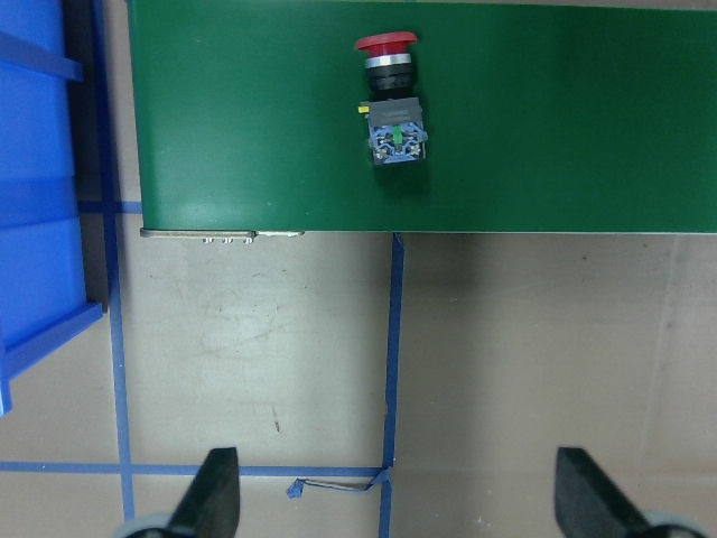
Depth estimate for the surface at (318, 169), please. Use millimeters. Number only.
359
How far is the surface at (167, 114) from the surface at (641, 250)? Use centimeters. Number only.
39.4
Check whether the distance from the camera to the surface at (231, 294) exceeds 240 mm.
yep
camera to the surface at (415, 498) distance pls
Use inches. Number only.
19.3
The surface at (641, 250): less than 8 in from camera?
nope
